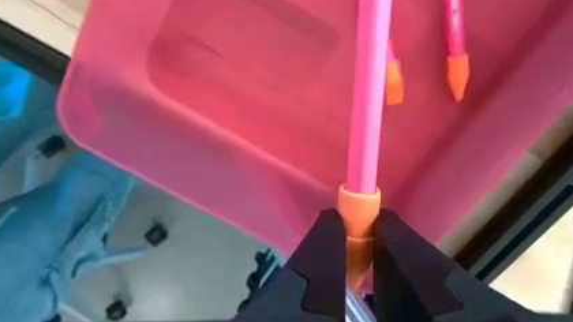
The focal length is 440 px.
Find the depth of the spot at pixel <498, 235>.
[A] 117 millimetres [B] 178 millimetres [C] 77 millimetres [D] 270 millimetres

[D] 270 millimetres

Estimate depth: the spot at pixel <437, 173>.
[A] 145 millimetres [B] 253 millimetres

[B] 253 millimetres

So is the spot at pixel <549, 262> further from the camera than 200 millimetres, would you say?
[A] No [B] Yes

[B] Yes

